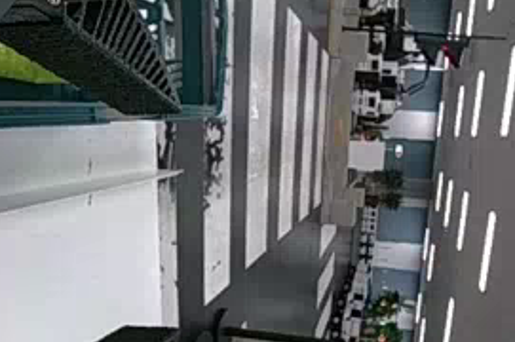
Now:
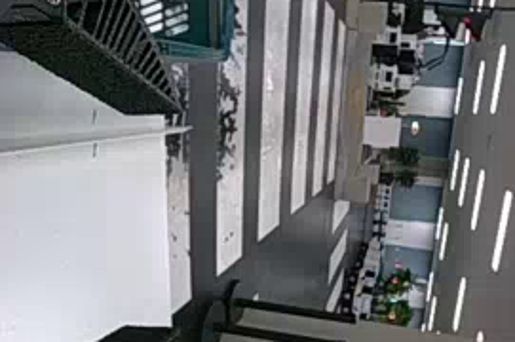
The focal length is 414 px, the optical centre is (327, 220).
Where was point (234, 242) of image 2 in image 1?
[222, 270]
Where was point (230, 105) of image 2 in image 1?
[217, 135]
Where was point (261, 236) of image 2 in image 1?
[248, 263]
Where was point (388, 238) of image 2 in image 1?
[375, 260]
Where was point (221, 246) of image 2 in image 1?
[208, 274]
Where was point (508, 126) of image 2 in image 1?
[489, 149]
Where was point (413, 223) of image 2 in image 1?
[400, 244]
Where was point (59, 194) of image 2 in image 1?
[56, 245]
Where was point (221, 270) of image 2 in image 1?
[209, 299]
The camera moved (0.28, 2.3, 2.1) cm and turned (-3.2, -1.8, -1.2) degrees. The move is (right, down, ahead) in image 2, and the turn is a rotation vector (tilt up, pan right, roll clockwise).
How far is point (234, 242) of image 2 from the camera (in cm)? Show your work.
In image 1: (222, 270)
Lens distortion: small
Corrected for the turn = (222, 270) rotated by (3.2, 1.8, 1.2) degrees = (235, 244)
Parallax in y = 244 - 242 = 2 px, too small to triangulate
Depth by eye ≈ 285.6 cm
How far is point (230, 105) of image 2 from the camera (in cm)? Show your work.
In image 1: (217, 135)
Lens distortion: small
Corrected for the turn = (217, 135) rotated by (3.2, 1.8, 1.2) degrees = (232, 109)
Parallax in y = 109 - 105 = 4 px, too small to triangulate
Depth by eye ≈ 251.6 cm
